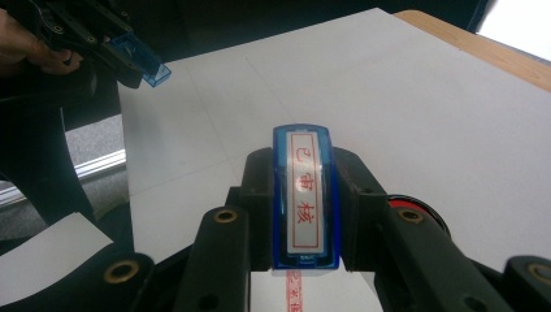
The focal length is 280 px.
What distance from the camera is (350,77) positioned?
1.308 ft

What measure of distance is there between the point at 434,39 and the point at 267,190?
499mm

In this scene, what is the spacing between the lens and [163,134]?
34.6 centimetres

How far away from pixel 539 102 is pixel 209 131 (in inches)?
15.67

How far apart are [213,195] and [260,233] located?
0.214 metres

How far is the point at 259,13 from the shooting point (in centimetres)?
114.6

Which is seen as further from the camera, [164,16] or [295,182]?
[164,16]

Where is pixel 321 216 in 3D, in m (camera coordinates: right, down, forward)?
(0.013, 0.017, 0.079)

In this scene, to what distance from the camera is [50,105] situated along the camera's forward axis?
314mm

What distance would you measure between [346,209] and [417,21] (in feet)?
1.933

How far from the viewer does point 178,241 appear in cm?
24.9

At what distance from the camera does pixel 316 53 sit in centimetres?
44.7

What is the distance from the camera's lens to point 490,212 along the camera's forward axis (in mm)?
244

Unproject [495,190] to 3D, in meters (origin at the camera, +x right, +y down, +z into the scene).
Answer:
(0.204, 0.032, 0.259)

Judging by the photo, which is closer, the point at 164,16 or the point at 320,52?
the point at 320,52

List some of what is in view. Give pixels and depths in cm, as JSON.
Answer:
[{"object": "blue stamp", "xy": [306, 194], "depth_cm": 8.0}]

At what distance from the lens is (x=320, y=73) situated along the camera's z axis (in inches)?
16.18

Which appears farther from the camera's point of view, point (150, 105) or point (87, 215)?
point (87, 215)
